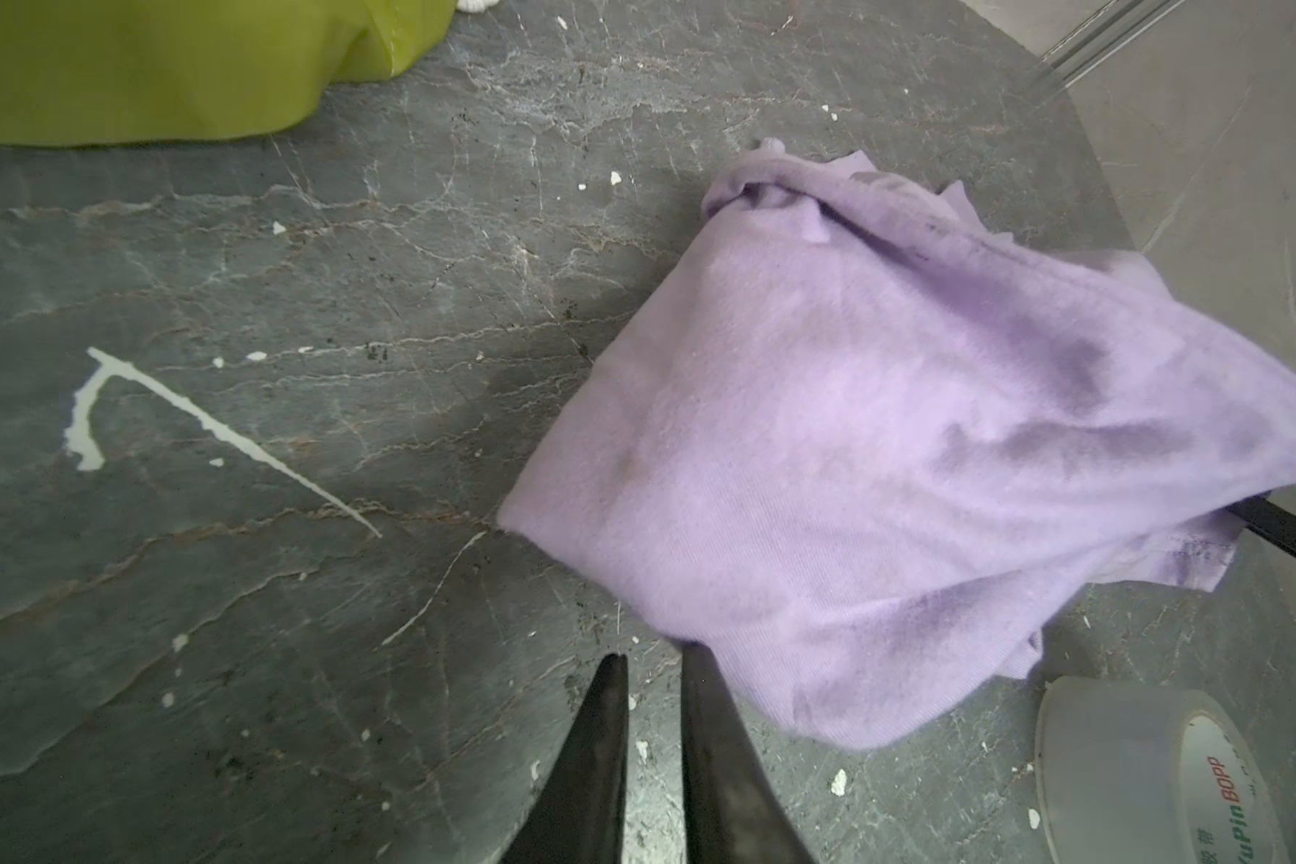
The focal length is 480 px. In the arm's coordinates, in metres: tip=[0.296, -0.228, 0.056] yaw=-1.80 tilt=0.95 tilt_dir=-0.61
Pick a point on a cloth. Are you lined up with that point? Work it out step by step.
Cloth: at (901, 463)
Where the gripper would land if it went straight down: (574, 671)
Error right in the image ~ 0.052 m
Error up in the image ~ 0.043 m
Image right, in the arm's axes = (cos(yaw), sin(yaw)) = (cos(-1.80), sin(-1.80)) = (-0.227, -0.974)
Image up, in the arm's axes = (-sin(yaw), cos(yaw)) = (0.974, -0.227)
Move = error right * image right + error up * image up = 0.052 * (-0.227, -0.974) + 0.043 * (0.974, -0.227) = (0.030, -0.060) m
Target = tip + move = (0.296, -0.228) + (0.030, -0.060) = (0.326, -0.288) m
Distance to move = sqrt(0.030**2 + (-0.060)**2) = 0.067 m
Lined up (within 0.02 m)? 0.067 >= 0.02, so no
